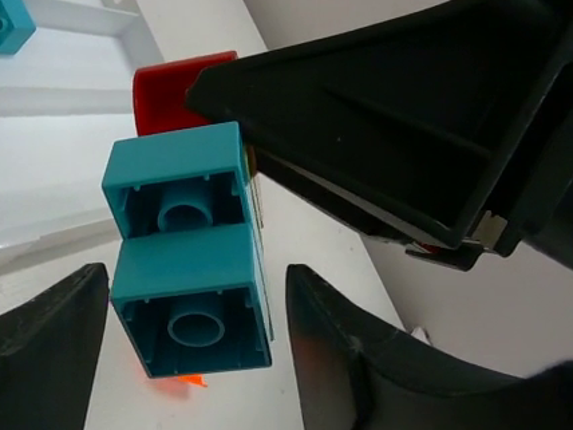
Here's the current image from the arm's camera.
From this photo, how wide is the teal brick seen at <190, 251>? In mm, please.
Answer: roughly 33 millimetres
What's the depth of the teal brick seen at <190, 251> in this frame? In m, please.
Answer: roughly 0.120 metres
